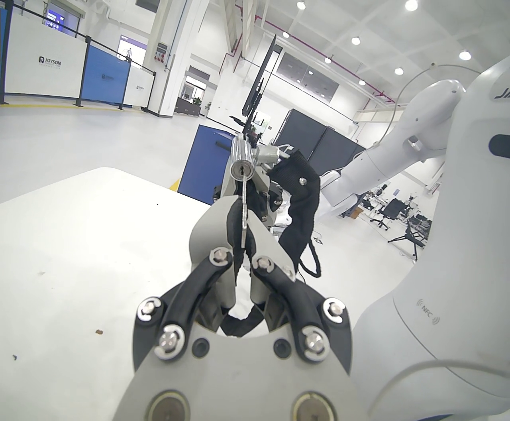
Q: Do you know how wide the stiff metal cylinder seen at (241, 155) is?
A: About 2 centimetres, judging by the image.
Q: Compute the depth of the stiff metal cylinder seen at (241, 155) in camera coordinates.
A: I'd say 15 centimetres.
